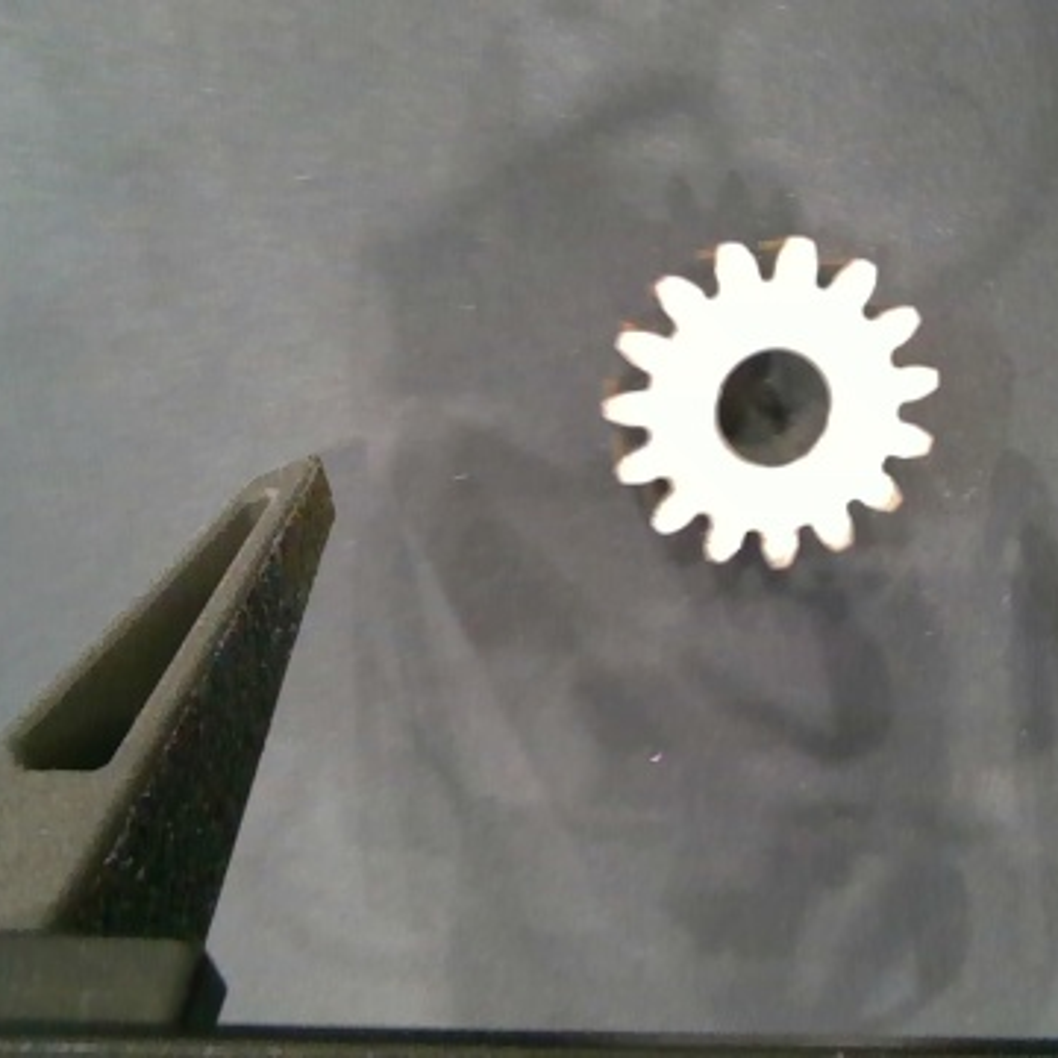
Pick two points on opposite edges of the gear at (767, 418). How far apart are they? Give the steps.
True span ≈ 3.5 cm
Edge pixels: (752, 529), (792, 238)
Span in the image = √((792 - 752)² + (529 - 238)²) = 294 px
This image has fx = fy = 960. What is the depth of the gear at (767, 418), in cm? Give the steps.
Depth = focal length × true span / span in the image = 960 × 3.5 / 294 = 11.4 cm
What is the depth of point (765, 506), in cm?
11.7
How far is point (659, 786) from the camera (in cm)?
16.4
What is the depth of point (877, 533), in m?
0.15
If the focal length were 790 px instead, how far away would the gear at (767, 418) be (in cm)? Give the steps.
Depth = focal length × true span / span in the image = 790 × 3.5 / 294 = 9.4 cm
